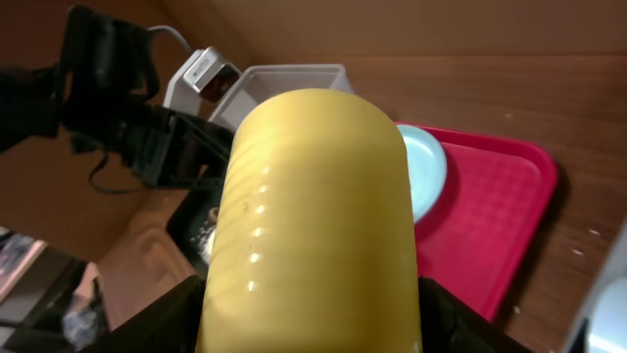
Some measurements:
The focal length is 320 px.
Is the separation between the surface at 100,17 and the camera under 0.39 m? Yes
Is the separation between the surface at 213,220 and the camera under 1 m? Yes
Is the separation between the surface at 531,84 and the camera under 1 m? Yes
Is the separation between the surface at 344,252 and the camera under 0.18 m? Yes
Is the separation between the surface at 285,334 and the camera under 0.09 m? Yes
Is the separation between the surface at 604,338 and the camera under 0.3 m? Yes
